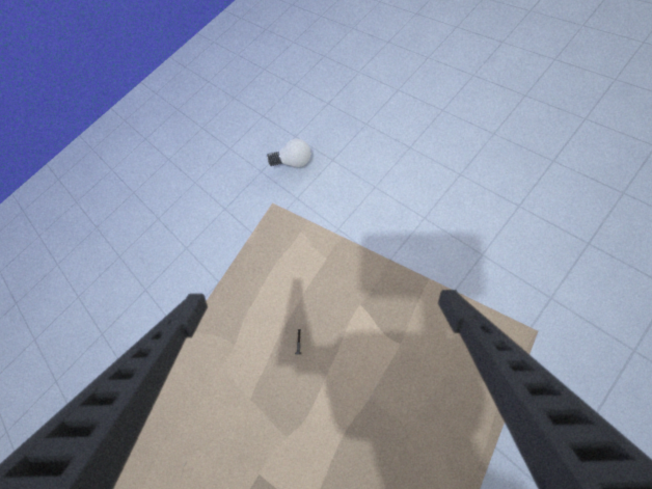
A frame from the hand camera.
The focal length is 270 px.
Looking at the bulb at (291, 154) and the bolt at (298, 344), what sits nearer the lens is the bolt.
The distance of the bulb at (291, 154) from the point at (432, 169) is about 137 millimeters.
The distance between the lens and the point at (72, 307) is 280 millimeters.
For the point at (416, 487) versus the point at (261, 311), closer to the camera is the point at (416, 487).
